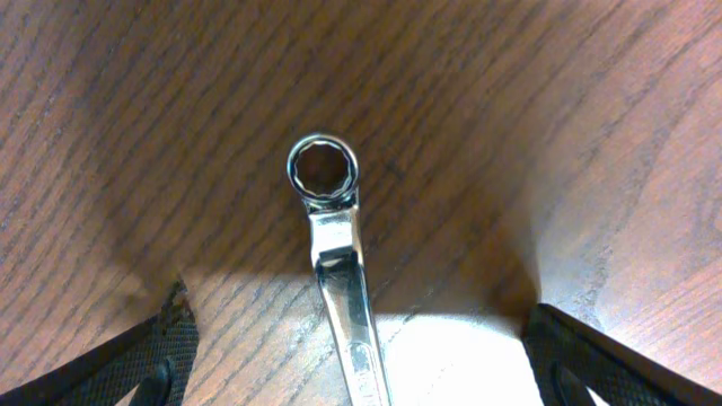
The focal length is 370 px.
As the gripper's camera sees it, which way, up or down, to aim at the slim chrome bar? Up
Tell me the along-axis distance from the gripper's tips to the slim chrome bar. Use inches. 0.4 in
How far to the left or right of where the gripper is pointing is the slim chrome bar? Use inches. 0.3 in left
